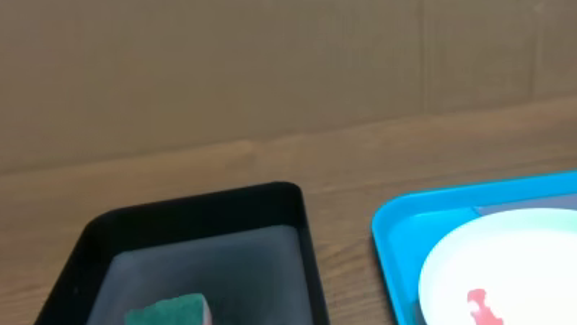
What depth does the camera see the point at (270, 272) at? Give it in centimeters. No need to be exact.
37 centimeters
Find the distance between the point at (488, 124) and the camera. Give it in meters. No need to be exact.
0.56 meters
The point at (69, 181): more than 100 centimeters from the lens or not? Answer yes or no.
no
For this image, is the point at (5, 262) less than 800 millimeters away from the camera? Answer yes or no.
yes
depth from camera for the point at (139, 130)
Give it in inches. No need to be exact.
25 inches
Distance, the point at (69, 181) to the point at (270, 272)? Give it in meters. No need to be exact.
0.34 meters
